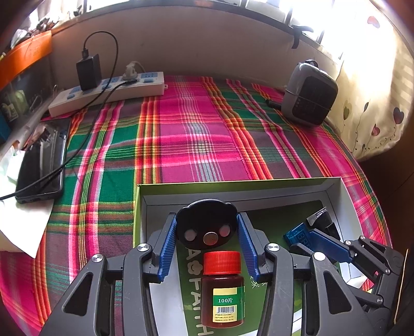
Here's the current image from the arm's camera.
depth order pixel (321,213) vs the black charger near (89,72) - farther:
black charger near (89,72)
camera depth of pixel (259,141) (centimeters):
22.4
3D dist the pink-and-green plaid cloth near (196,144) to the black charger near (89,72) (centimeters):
25.4
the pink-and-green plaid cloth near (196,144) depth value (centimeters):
19.3
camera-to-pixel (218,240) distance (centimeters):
11.4
